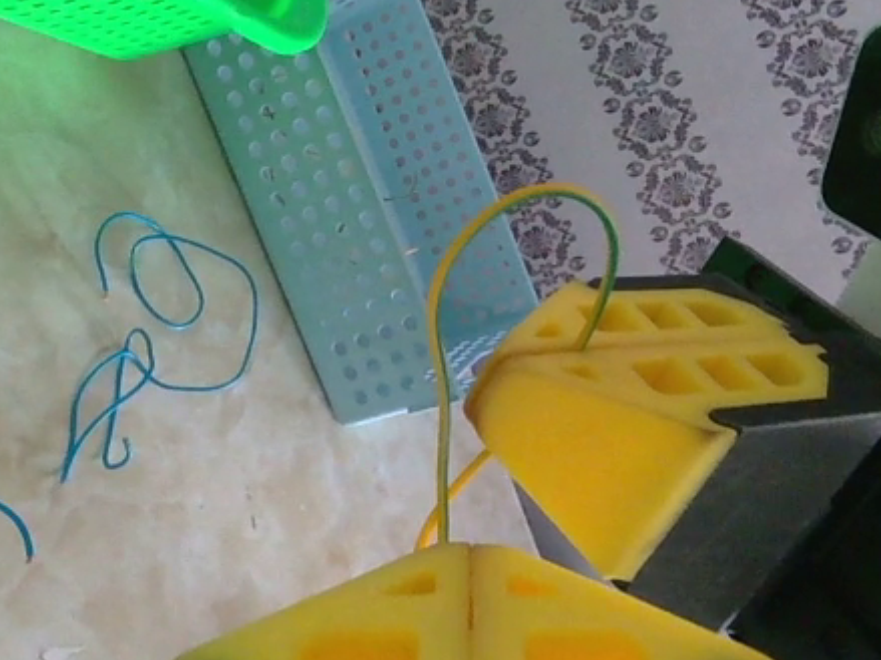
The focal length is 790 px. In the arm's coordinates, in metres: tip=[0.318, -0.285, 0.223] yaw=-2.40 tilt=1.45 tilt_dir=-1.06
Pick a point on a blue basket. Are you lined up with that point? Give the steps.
Blue basket: at (350, 149)
Going straight down, the gripper lands: left of the image
Error right in the image ≈ 0.080 m
Error up in the image ≈ 0.313 m
Image right, in the arm's axes = (cos(yaw), sin(yaw)) = (cos(-2.40), sin(-2.40)) = (-0.737, -0.675)
Image up, in the arm's axes = (-sin(yaw), cos(yaw)) = (0.675, -0.737)
Move = error right · image right + error up · image up = 0.080 · (-0.737, -0.675) + 0.313 · (0.675, -0.737) = (0.152, -0.285) m
Goal = tip + move = (0.318, -0.285) + (0.152, -0.285) = (0.470, -0.570) m
Distance to move = √(0.152² + (-0.285)²) = 0.323 m
Lined up (within 0.02 m)? 0.323 ≥ 0.02, so no
